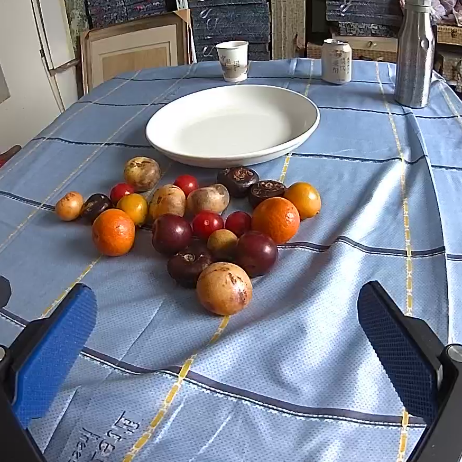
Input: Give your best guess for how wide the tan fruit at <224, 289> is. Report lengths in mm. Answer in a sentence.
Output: I'd estimate 43 millimetres.
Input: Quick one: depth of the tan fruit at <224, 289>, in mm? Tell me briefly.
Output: Maybe 239 millimetres.
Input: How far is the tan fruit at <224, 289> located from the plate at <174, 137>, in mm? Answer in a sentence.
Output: They're about 309 millimetres apart.
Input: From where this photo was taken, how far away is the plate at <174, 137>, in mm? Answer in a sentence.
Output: That's 492 millimetres.
